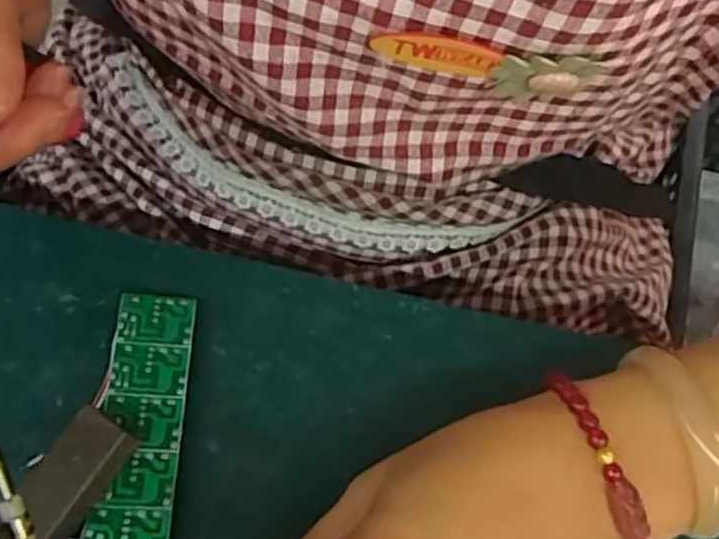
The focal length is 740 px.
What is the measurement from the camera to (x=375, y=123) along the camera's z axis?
276 millimetres

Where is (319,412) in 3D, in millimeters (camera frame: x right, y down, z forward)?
(-15, 53, 279)

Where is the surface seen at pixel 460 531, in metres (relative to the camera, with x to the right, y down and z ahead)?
(0.027, 0.070, 0.201)

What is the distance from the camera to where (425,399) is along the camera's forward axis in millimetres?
276

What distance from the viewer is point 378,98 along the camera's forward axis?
10.44 inches

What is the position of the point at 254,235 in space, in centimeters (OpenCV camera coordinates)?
(-5.6, -1.9, 39.4)

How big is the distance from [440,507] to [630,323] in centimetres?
27.2

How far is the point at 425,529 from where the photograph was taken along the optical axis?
20.1cm

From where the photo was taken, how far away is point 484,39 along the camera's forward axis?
216mm

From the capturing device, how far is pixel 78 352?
289 mm

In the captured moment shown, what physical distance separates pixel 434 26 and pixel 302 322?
0.420 ft

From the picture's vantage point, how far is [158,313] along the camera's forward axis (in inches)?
11.06

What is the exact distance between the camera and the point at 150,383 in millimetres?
271

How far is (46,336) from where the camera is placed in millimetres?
292
